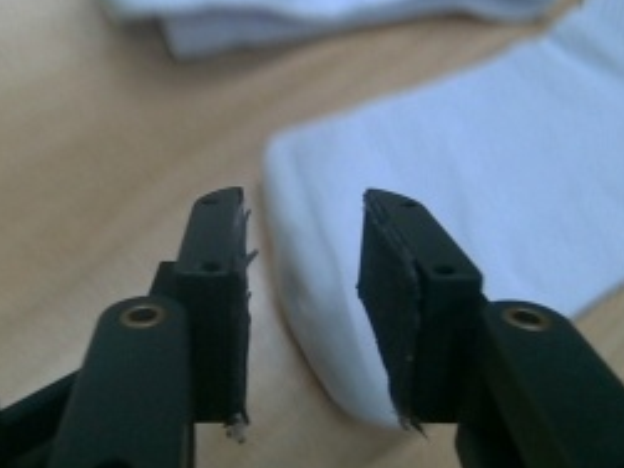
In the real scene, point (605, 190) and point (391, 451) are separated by 105mm, point to point.
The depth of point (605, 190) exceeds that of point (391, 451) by 45mm.
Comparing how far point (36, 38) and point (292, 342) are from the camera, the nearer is point (292, 342).
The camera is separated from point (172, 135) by 155mm.
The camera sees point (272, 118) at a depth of 163mm.
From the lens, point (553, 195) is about 167mm away.
